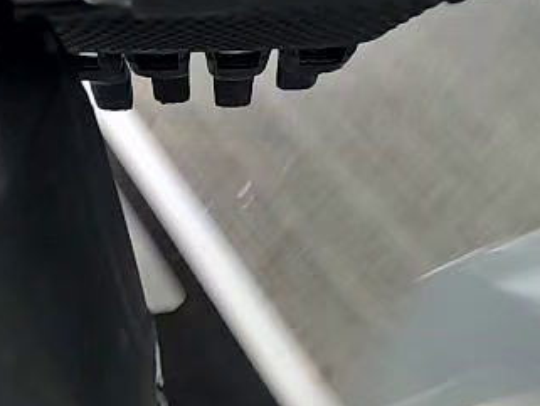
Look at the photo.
Q: Measure how far point [357, 85] and point [222, 236] are from each other. [centimeters] A rough figure will do. Number only.
A: 26
Q: depth from camera for point [241, 177]
[centimeters] A rough figure will do. Number only.
A: 68
Q: Looking at this photo, what's the depth of point [332, 251] (centimeters)? A rough figure will do. Number only.
A: 63
